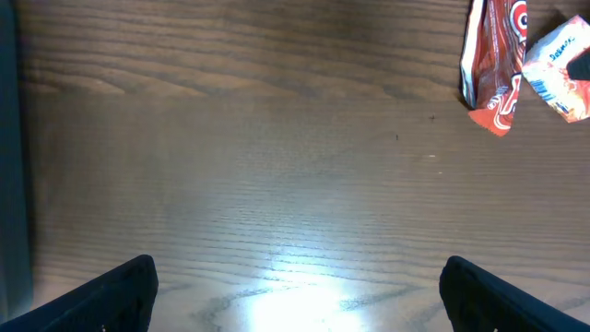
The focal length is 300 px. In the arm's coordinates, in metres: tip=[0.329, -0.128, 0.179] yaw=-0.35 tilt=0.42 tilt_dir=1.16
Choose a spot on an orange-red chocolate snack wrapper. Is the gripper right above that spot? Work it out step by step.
Orange-red chocolate snack wrapper: at (494, 46)
Where the gripper would land: (290, 195)
Gap right in the picture ≈ 0.183 m
Gap up in the picture ≈ 0.139 m
Picture right, in the arm's axes = (cos(yaw), sin(yaw)) = (cos(-0.35), sin(-0.35)) = (0.939, -0.343)
Picture up, in the arm's axes = (-sin(yaw), cos(yaw)) = (0.343, 0.939)
Move = gap right × picture right + gap up × picture up = 0.183 × (0.939, -0.343) + 0.139 × (0.343, 0.939) = (0.220, 0.068) m
New position = tip + move = (0.329, -0.128) + (0.220, 0.068) = (0.549, -0.060) m
Length of the move = √(0.220² + 0.068²) = 0.230 m
Lined up (within 0.02 m)? 0.230 ≥ 0.02, so no
